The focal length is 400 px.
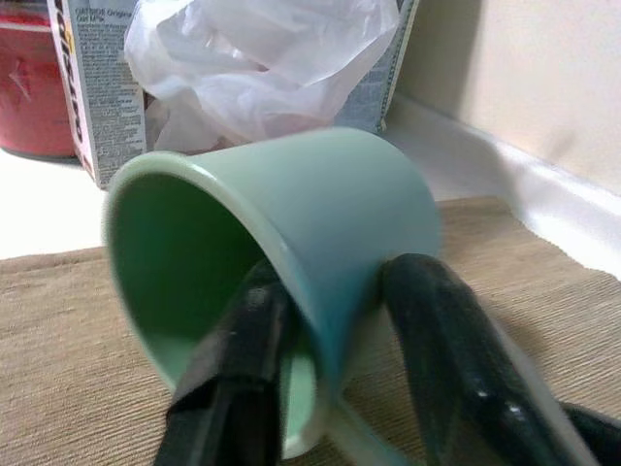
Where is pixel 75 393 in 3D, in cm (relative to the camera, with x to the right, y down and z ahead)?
(-7.9, 5.3, 13.0)

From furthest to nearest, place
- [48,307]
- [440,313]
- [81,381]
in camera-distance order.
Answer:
1. [48,307]
2. [81,381]
3. [440,313]

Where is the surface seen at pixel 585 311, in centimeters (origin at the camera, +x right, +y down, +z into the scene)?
(13.5, 3.8, 19.3)

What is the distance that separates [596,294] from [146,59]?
0.248 meters

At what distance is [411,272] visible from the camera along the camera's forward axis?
3.27 inches

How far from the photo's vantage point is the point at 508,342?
0.206ft

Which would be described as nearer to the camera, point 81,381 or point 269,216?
point 269,216

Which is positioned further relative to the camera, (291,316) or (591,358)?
(591,358)

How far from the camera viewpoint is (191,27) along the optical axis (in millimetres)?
162

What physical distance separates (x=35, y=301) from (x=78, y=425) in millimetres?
66

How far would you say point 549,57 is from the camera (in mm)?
259

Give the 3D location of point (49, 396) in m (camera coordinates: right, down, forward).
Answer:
(-0.087, 0.053, 0.128)

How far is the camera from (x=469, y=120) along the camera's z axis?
325 millimetres

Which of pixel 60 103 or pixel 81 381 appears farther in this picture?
pixel 60 103

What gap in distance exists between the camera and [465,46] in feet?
1.045

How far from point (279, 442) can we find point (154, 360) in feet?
0.288

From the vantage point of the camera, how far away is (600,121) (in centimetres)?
23.8

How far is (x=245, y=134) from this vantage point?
0.230m

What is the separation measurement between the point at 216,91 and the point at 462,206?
0.176m

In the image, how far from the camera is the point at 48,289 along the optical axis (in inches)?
6.58

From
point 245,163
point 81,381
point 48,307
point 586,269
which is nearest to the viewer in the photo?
point 245,163

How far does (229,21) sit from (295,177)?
11.3cm

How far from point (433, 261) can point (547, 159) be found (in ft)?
0.763
